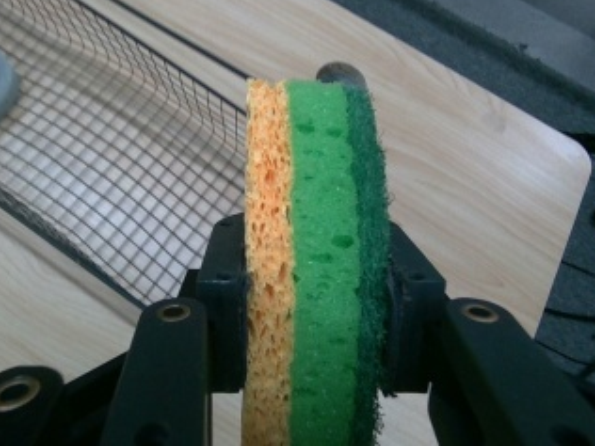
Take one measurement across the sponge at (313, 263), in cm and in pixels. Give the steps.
Real size: about 2.6 cm
Edge pixels: (246, 263), (386, 264)
Apparent size = sqrt((386 - 246)^2 + (264 - 263)^2) = 140 px
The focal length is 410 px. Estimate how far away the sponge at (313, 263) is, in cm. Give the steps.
Distance = focal length * real size / apparent size = 410 * 2.6 / 140 = 7.6 cm
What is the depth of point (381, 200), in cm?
7.9
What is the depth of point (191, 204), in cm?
33.1
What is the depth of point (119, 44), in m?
0.372
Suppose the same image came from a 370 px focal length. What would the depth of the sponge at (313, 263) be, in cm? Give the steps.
Distance = focal length * real size / apparent size = 370 * 2.6 / 140 = 6.9 cm
